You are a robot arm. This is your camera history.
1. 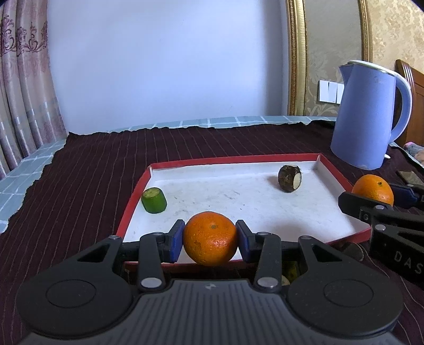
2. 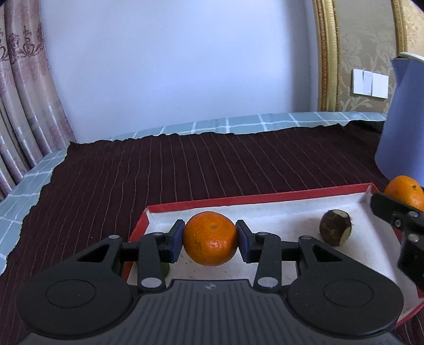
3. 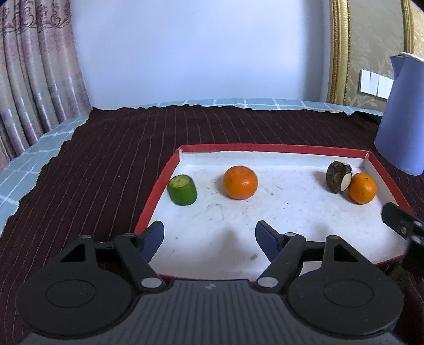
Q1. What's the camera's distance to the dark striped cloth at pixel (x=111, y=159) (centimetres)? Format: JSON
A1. {"value_cm": 34.6}

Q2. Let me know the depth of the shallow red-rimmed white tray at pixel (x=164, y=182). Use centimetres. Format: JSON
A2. {"value_cm": 24.0}

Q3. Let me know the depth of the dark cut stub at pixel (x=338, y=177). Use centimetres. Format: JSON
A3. {"value_cm": 21.5}

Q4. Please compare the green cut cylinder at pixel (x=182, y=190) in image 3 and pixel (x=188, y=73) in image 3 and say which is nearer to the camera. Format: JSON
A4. {"value": "green cut cylinder at pixel (x=182, y=190) in image 3"}

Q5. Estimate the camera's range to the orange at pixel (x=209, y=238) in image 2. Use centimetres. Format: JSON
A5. {"value_cm": 12.1}

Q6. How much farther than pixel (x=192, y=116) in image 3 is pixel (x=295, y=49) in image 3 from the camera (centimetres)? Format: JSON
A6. {"value_cm": 15.0}

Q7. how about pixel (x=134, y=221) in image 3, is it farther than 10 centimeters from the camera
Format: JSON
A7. {"value": true}

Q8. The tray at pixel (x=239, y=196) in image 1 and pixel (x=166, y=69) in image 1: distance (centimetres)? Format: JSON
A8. {"value_cm": 73.4}

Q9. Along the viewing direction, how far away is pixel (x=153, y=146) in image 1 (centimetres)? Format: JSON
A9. {"value_cm": 47.3}

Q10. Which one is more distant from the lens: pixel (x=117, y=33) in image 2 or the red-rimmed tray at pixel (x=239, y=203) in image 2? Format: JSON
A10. {"value": "pixel (x=117, y=33) in image 2"}

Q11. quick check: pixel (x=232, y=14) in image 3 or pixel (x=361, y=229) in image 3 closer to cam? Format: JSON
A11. {"value": "pixel (x=361, y=229) in image 3"}

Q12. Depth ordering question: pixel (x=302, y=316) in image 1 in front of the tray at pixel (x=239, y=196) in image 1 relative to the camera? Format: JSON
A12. {"value": true}

